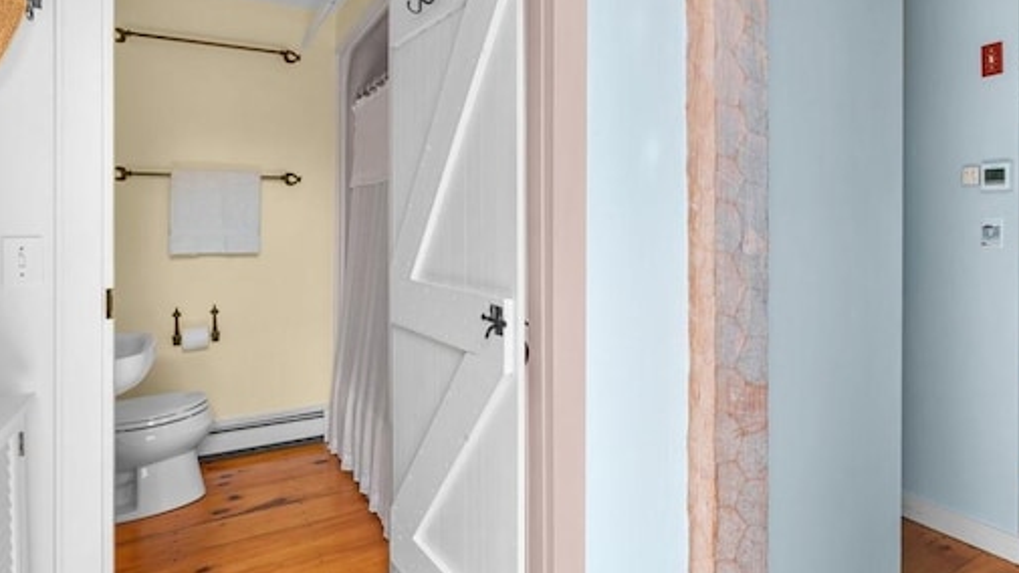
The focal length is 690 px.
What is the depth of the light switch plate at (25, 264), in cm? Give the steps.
Endpoints: (22, 236), (22, 286)
Real size ≈ 11.1 cm
Size in pixels = 286 - 236 = 50 px
Depth = focal length × real size / size in pixels = 690 × 11.1 / 50 = 153.2 cm
